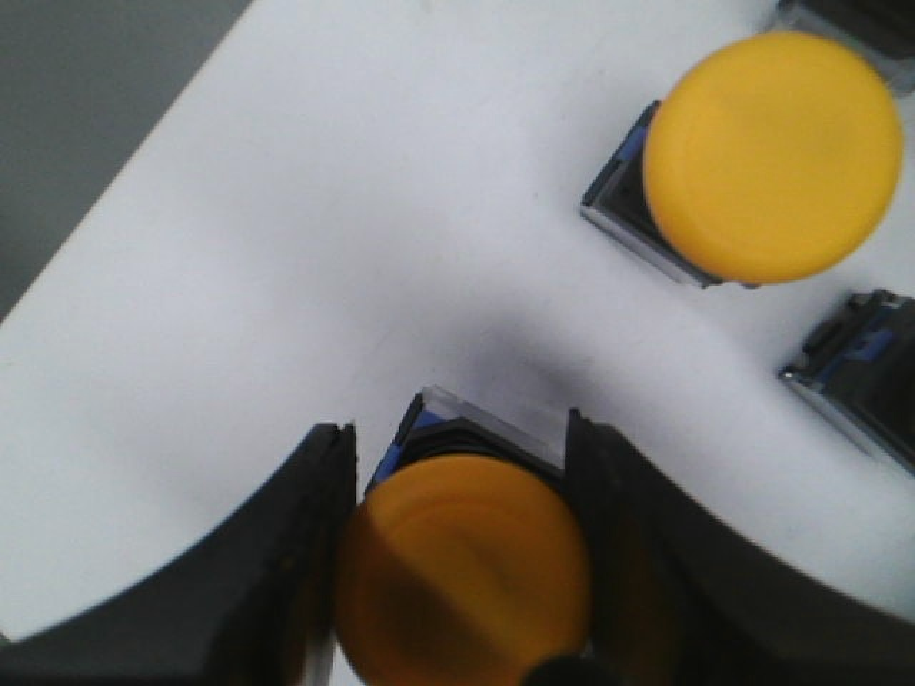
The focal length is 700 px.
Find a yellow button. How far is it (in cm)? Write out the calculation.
Pixel: (774, 146)
Edges: (735, 44), (811, 273)
Size in the image = √((811 − 735)² + (273 − 44)²) = 241 px
True size ≈ 3.7 cm
Distance = focal length × true size / size in the image = 700 × 3.7 / 241 = 10.7 cm
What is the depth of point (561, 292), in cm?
18.6
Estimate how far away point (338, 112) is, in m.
0.186
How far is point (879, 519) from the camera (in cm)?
18.5
